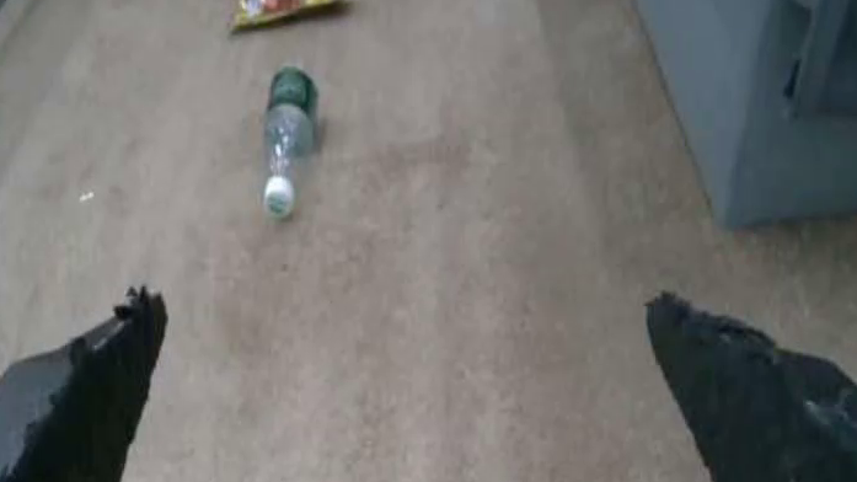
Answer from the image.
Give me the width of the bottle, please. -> 0.059 metres
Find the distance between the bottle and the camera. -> 0.697 metres
